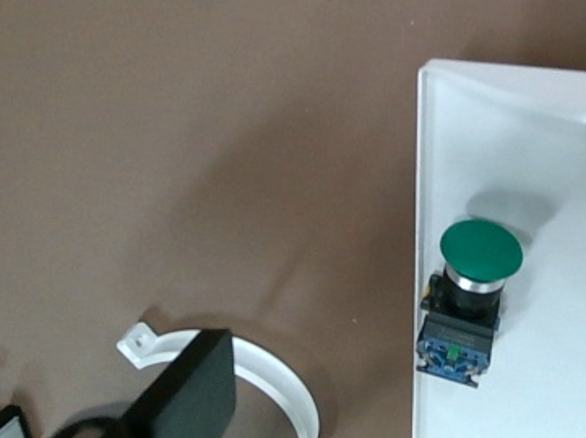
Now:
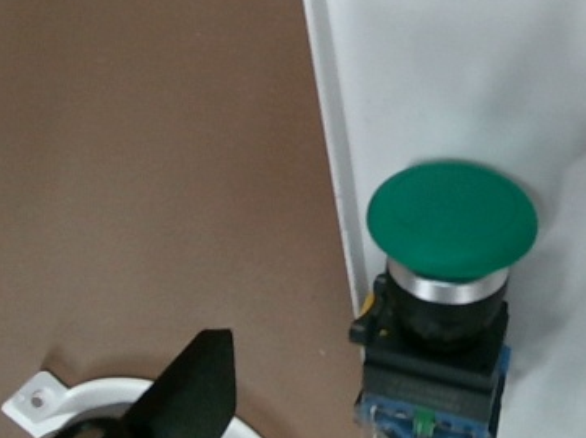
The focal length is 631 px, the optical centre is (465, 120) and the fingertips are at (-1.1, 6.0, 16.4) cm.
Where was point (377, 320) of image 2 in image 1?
[433, 298]
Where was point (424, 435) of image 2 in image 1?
[452, 360]
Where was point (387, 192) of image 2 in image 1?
[450, 233]
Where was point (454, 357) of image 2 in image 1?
[475, 319]
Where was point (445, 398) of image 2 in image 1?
[467, 340]
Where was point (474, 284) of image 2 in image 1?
[489, 284]
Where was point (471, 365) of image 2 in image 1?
[483, 324]
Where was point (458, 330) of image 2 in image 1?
[479, 305]
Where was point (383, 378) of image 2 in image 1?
[435, 328]
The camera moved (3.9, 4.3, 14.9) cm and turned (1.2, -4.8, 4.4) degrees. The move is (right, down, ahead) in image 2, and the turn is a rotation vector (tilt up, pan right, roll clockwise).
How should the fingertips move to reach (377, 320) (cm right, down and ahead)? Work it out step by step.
Match in image 1: (433, 298)
Lens distortion: small
With the camera's turn undone = (433, 298) rotated by (-1.2, 4.8, -4.4) degrees = (500, 312)
Shift in x = 500 − 377 = 123 px
Pixels from centre = 500 − 465 = 35 px
Depth = (focal length × move right − pixels from centre × move ahead) / shift = (631 × 3.9 − 35 × 14.9) / 123 = (2460.9 − 521.5) / 123 = 1939.4 / 123 = 15.8 cm
Right of the camera = (x − centre x) × depth / focal length = (377 − 465) × 15.8 / 631 = -2.2 cm
Down from the camera = (y − centre y) × depth / focal length = (320 − 120) × 15.8 / 631 = 5.0 cm
Offset = (right, down, depth) − fingertips = (-2.2, 5.0, 15.8) − (-1.1, 6.0, 16.4) = (-1.1, -1.0, -0.6) cm
Between the fingers? maybe
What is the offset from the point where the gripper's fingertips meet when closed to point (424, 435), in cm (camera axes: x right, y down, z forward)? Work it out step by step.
Match in image 1: (452, 360)
Lens distortion: small
With the camera's turn undone = (452, 360) rotated by (-1.2, 4.8, -4.4) degrees = (524, 374)
Shift in x = 524 − 424 = 100 px
Pixels from centre = 524 − 465 = 59 px
Depth = (focal length × move right − pixels from centre × move ahead) / shift = (631 × 3.9 − 59 × 14.9) / 100 = (2460.9 − 879.1) / 100 = 1581.8 / 100 = 15.8 cm
Right of the camera = (x − centre x) × depth / focal length = (424 − 465) × 15.8 / 631 = -1.0 cm
Down from the camera = (y − centre y) × depth / focal length = (435 − 120) × 15.8 / 631 = 7.9 cm
Offset = (right, down, depth) − fingertips = (-1.0, 7.9, 15.8) − (-1.1, 6.0, 16.4) = (0.1, 1.9, -0.6) cm
Between the fingers? no
